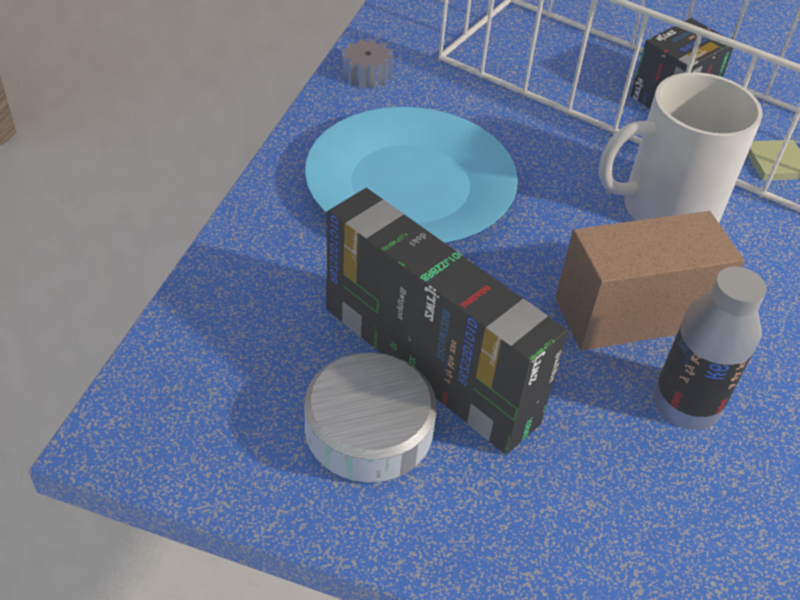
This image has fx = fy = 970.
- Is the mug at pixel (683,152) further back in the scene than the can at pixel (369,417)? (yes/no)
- yes
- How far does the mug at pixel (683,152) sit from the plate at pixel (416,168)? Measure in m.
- about 0.222 m
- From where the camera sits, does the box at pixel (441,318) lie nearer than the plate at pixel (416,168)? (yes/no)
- yes
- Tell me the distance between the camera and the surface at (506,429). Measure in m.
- about 0.623 m
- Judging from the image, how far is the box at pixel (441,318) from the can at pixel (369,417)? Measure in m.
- about 0.077 m
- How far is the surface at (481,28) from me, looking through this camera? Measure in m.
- about 0.995 m
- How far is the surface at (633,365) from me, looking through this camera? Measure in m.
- about 0.699 m
